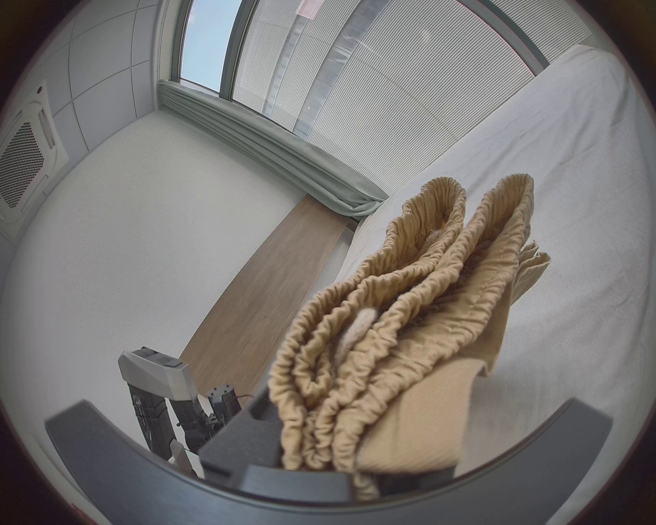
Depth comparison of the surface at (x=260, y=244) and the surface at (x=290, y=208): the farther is the surface at (x=290, y=208).
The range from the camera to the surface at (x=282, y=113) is 42.4 inches.
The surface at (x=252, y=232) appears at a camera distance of 42.0 inches.
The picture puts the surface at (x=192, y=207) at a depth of 37.6 inches.
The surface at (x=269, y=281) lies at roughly 38.0 inches from the camera.
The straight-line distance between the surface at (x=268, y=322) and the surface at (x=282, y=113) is 57.3 inches.
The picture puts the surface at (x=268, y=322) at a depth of 34.5 inches.
